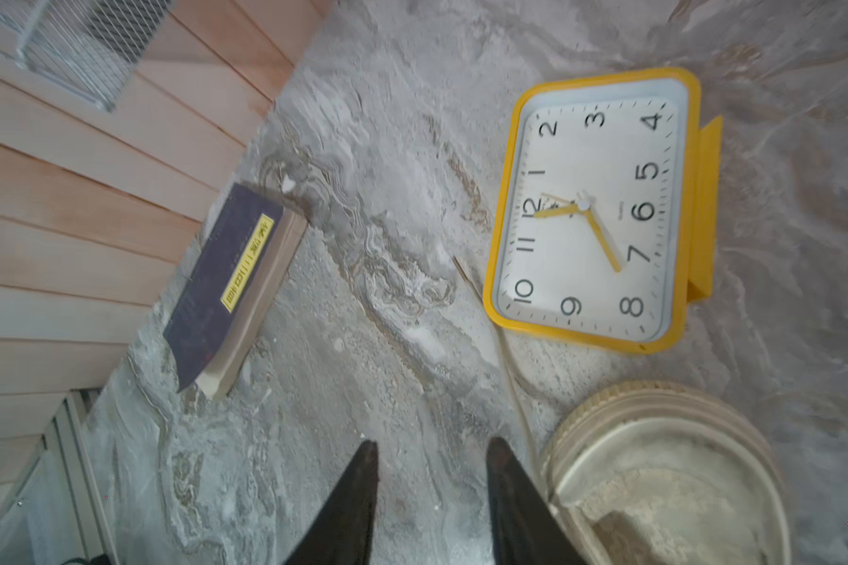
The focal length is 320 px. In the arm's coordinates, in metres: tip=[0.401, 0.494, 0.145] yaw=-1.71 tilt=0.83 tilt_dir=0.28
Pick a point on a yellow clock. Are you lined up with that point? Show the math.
Yellow clock: pixel (593, 209)
Where the gripper would land if it went straight down: (514, 413)
Error right in the image ≈ 0.058 m
Error up in the image ≈ 0.108 m
Image right, in the arm's axes = (cos(yaw), sin(yaw)) = (cos(-1.71), sin(-1.71)) = (-0.139, -0.990)
Image up, in the arm's axes = (-sin(yaw), cos(yaw)) = (0.990, -0.139)
Move = error right · image right + error up · image up = 0.058 · (-0.139, -0.990) + 0.108 · (0.990, -0.139) = (0.099, -0.072) m
Goal = tip + move = (0.401, 0.494) + (0.099, -0.072) = (0.500, 0.422) m
Length of the move = √(0.099² + (-0.072)²) = 0.122 m
Lined up (within 0.02 m)? 0.122 ≥ 0.02, so no
